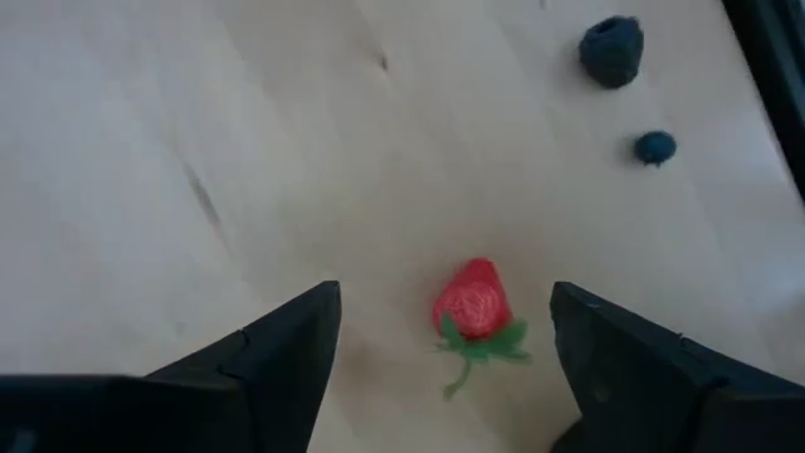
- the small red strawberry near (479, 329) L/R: right
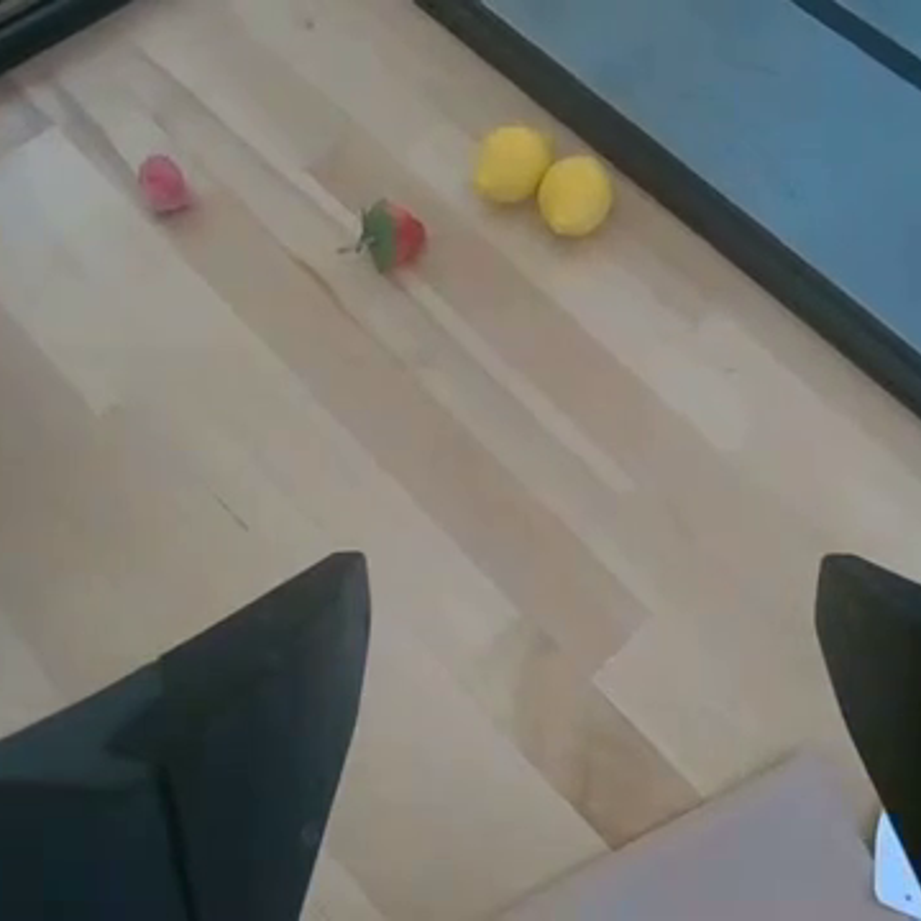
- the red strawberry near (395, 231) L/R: left
